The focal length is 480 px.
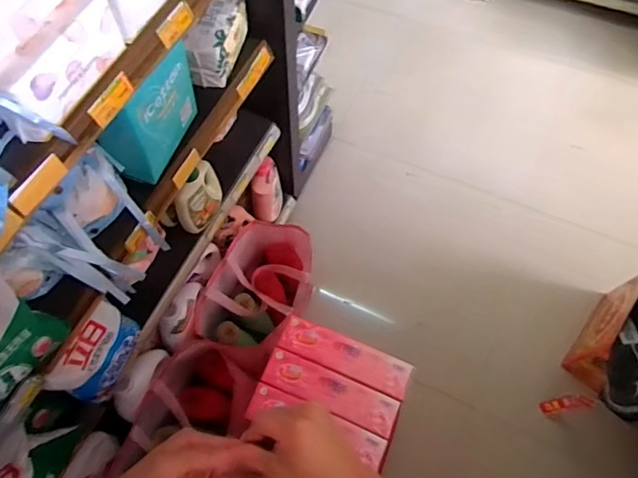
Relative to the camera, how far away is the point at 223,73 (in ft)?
3.451

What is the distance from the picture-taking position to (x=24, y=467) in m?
0.843

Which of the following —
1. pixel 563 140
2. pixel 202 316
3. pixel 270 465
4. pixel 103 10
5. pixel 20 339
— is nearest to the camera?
pixel 270 465

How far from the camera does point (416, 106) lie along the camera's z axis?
2451 millimetres

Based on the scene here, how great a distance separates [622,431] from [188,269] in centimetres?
133.4

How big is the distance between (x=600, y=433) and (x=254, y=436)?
146.8 cm

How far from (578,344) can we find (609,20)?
147.2cm

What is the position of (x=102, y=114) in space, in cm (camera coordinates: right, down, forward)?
(-32.2, -18.5, 69.5)

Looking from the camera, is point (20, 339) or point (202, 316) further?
point (202, 316)

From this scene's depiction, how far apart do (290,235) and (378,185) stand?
129.2 centimetres

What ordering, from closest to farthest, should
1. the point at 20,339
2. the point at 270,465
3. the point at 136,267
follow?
the point at 270,465 → the point at 20,339 → the point at 136,267

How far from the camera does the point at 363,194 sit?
263.7cm

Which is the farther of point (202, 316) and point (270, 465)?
point (202, 316)

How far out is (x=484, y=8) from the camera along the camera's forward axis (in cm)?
229.3

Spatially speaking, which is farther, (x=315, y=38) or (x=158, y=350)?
(x=315, y=38)

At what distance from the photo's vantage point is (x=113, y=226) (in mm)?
903

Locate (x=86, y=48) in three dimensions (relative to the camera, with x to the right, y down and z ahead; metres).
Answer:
(-0.321, -0.263, 0.643)

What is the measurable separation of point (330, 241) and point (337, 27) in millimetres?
1108

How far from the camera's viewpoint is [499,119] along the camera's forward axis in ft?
7.773

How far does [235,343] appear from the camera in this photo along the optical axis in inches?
52.96

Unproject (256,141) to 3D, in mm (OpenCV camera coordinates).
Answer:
(-172, -264, 1302)

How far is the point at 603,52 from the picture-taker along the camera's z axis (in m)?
2.193

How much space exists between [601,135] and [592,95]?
18.3 cm
